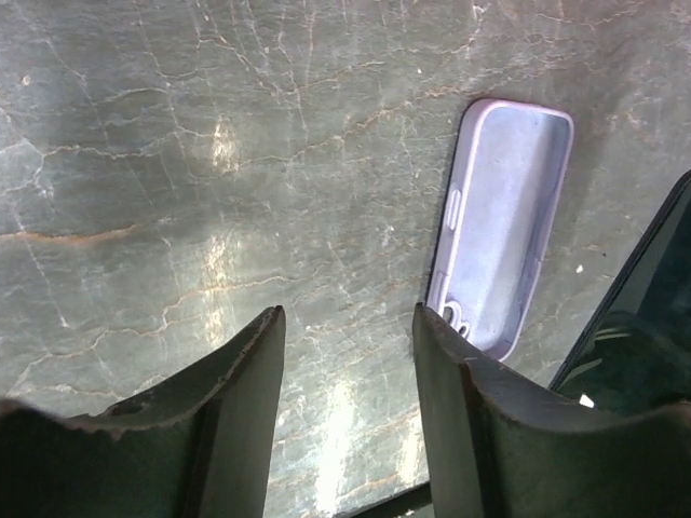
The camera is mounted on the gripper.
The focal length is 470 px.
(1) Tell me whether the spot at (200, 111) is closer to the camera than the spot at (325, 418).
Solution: yes
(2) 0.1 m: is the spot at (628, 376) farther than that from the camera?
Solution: yes
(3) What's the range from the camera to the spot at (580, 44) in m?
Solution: 0.243 m
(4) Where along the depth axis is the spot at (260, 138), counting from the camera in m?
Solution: 0.175 m
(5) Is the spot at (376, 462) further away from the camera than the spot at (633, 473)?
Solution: yes
